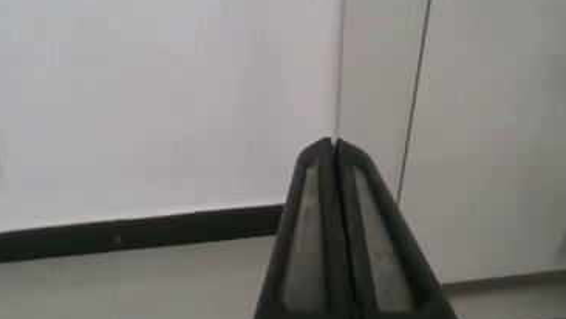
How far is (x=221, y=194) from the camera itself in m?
0.775

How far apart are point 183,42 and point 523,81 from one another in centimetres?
39.6

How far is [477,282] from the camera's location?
74.4cm

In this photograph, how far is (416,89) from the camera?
0.438 meters

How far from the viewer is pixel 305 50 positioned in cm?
66.6

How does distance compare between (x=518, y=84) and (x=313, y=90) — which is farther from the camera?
(x=313, y=90)

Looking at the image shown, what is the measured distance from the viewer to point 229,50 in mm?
653

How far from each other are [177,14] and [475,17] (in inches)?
14.14

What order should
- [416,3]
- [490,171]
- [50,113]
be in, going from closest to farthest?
[416,3] → [490,171] → [50,113]

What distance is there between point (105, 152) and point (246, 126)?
0.198m

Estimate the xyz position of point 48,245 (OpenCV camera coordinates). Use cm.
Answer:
(-35.6, 13.1, 76.9)

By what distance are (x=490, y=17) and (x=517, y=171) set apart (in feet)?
0.608

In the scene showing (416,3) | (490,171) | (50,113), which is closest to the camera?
(416,3)

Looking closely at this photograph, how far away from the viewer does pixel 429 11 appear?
1.301 feet

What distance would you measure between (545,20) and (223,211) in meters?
0.519

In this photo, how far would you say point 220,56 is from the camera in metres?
0.655

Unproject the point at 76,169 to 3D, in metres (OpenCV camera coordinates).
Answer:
(-0.290, 0.014, 0.716)

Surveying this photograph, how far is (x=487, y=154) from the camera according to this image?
0.500 meters

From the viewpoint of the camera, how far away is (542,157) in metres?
0.516

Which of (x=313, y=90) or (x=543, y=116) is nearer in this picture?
(x=543, y=116)

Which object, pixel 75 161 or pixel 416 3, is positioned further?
pixel 75 161

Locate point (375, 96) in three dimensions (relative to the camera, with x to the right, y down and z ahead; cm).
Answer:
(8.4, -5.7, 46.8)

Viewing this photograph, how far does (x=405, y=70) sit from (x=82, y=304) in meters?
0.575
